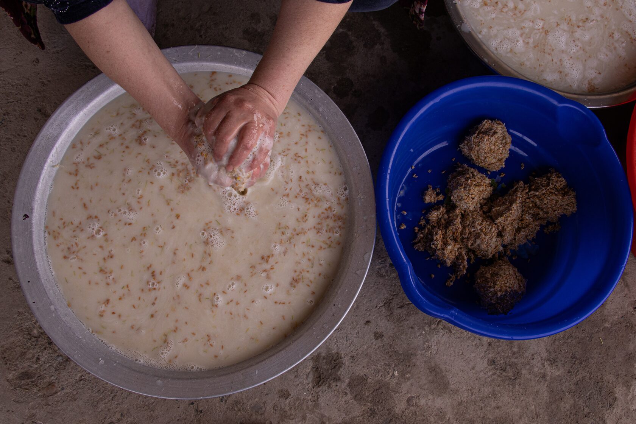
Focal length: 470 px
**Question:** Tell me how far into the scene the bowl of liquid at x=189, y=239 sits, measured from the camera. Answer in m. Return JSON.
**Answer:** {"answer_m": 0.740}

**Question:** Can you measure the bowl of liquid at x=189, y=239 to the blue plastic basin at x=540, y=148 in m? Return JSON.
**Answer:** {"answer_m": 0.627}

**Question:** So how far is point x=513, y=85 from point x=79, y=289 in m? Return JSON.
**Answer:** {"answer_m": 0.766}

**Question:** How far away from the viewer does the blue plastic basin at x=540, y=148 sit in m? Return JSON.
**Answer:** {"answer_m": 0.830}

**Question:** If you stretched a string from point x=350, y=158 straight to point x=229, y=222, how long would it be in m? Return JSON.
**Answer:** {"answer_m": 0.219}

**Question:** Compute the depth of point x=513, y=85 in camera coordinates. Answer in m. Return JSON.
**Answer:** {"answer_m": 0.750}

